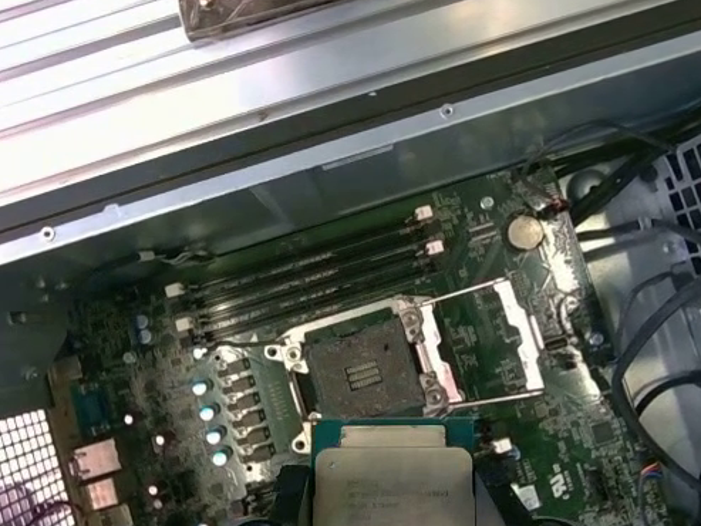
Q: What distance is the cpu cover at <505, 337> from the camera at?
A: 0.325 meters
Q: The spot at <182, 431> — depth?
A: 0.325 meters
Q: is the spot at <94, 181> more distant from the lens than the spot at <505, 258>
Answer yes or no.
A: No
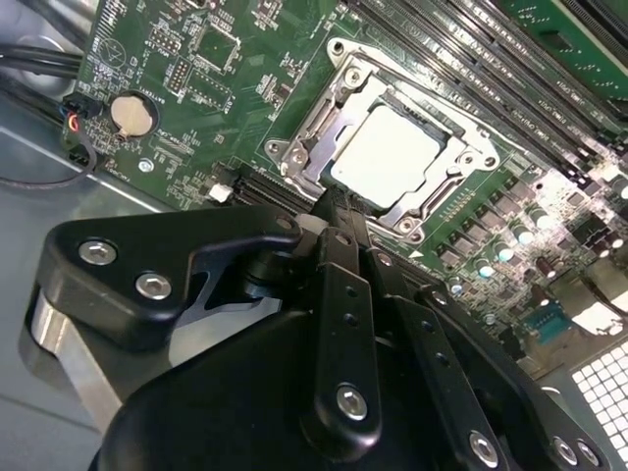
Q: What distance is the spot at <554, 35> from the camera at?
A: 0.147 meters
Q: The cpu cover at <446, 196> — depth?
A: 0.202 meters
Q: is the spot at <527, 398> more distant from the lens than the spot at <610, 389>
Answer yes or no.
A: No
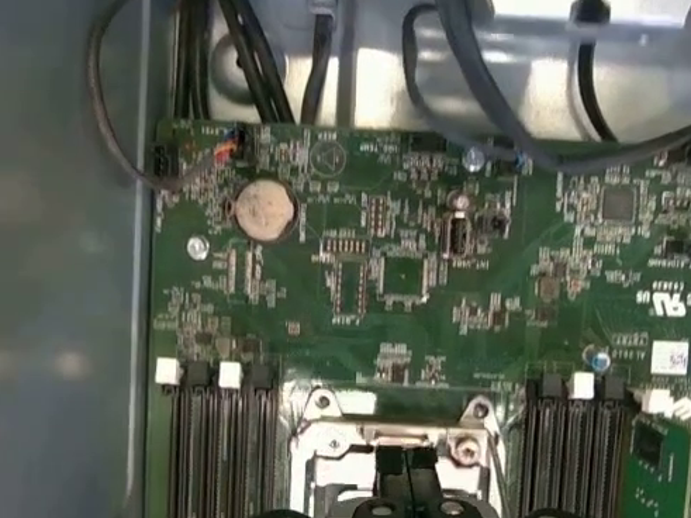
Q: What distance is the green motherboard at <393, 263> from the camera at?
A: 0.195 meters
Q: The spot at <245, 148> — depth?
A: 0.183 meters
